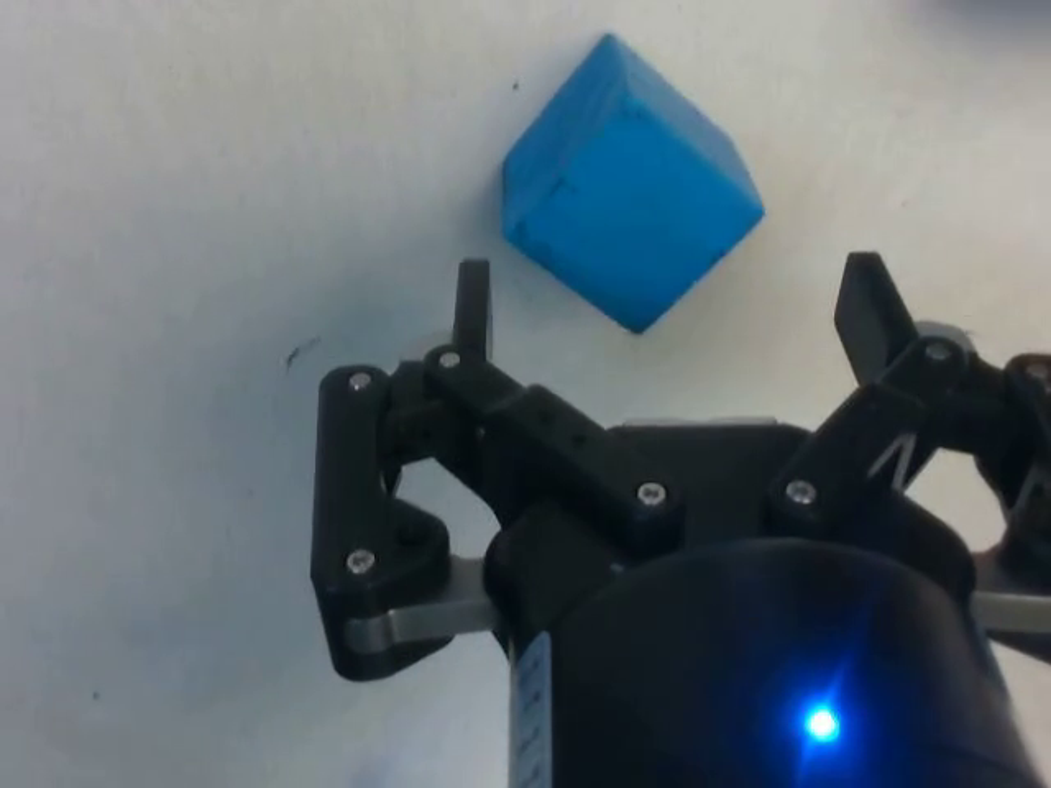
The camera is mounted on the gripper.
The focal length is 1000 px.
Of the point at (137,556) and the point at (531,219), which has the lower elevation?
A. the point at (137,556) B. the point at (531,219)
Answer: A
